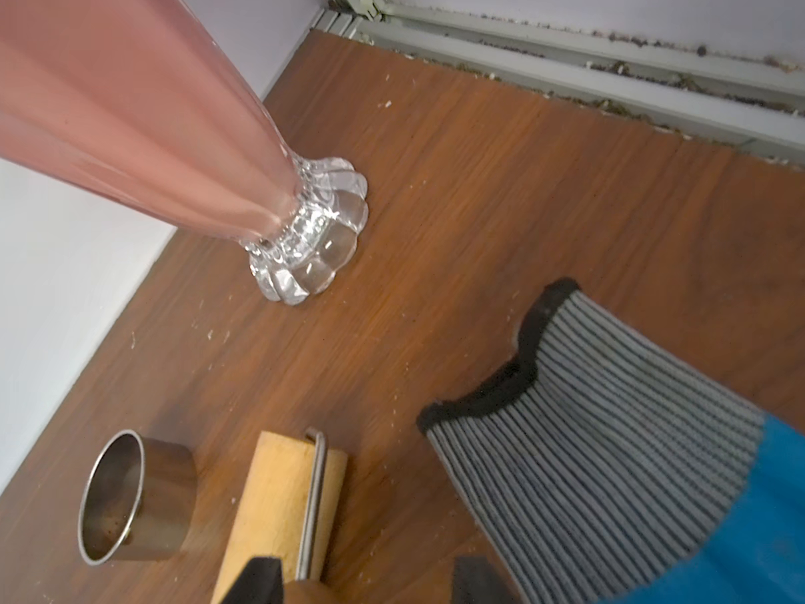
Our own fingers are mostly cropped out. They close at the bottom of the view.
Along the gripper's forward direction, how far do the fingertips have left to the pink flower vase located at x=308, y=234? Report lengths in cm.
Looks like 18.4 centimeters.
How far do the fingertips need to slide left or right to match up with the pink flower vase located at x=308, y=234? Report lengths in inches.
Just about 0.9 inches left.
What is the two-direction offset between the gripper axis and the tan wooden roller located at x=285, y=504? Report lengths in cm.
Go 2.6 centimeters left and 5.4 centimeters down.
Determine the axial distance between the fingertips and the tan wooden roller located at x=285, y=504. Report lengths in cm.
Something like 7.2 centimeters.
